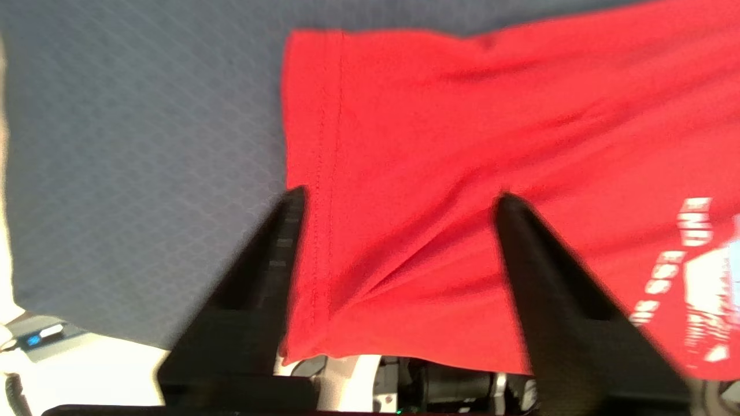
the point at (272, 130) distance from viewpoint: 0.176m
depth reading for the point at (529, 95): 0.180m
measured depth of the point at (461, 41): 0.171m
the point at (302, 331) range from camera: 0.203m
